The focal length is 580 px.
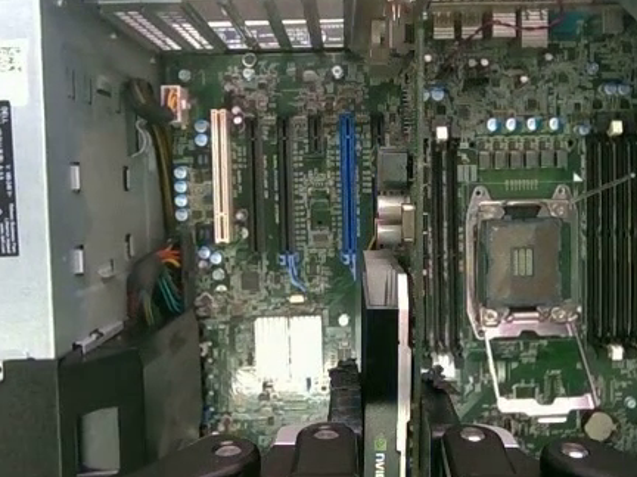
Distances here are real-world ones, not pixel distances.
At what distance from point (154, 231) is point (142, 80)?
0.311 feet

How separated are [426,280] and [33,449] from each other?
239mm

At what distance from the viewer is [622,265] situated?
377 mm

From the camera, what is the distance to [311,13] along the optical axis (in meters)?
0.301

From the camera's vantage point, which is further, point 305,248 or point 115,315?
point 305,248

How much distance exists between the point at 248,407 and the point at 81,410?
154mm

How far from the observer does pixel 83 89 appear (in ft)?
0.920

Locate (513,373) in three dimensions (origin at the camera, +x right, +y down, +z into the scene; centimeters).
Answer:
(13.2, 9.1, 38.8)

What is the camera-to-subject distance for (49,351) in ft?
0.826

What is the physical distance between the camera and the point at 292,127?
0.382 metres

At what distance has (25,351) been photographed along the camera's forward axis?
0.827 ft

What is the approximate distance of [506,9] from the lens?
342mm

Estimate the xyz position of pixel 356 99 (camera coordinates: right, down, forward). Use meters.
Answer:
(0.025, -0.092, 0.379)

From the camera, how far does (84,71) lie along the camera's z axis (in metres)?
0.280

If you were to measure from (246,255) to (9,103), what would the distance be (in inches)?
7.08

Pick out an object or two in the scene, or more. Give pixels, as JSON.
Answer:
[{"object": "thin dark strip", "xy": [387, 365]}]

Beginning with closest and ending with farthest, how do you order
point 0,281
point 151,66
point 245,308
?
point 0,281
point 151,66
point 245,308

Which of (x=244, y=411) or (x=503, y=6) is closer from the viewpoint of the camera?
(x=503, y=6)
